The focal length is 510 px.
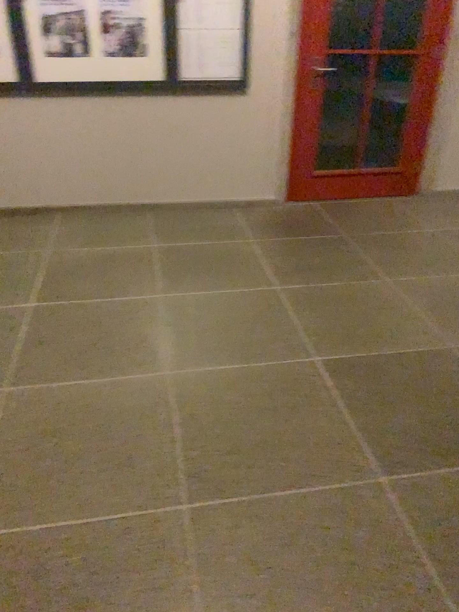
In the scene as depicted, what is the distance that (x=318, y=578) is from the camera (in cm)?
143

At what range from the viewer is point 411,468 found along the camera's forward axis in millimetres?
1769

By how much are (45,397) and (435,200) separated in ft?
11.5

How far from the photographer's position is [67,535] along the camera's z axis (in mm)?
1526

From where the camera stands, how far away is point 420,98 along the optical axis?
13.1 ft

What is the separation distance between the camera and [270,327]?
2.55m

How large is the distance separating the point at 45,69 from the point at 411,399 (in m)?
3.04

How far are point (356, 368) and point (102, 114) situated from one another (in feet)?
8.33

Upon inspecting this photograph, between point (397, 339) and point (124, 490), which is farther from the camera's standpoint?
point (397, 339)

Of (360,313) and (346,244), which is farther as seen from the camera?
(346,244)

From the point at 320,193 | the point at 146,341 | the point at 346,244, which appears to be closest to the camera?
the point at 146,341

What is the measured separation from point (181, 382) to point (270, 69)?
2514 millimetres

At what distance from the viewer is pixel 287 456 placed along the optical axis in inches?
71.4

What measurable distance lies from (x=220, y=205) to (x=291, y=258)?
100cm

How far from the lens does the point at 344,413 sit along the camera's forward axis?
2012 millimetres

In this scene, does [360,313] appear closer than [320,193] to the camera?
Yes

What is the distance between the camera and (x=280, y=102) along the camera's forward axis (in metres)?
3.74

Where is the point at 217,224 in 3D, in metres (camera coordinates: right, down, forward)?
(-0.08, -0.55, 3.72)

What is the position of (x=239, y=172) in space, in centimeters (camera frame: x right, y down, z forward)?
(8, -99, 396)

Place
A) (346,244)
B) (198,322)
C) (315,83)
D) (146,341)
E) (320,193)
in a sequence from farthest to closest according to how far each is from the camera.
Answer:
(320,193)
(315,83)
(346,244)
(198,322)
(146,341)

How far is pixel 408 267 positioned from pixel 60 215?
2498 mm

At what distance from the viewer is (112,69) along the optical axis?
3426mm

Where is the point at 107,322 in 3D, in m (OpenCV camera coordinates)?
(-0.61, 0.12, 2.55)
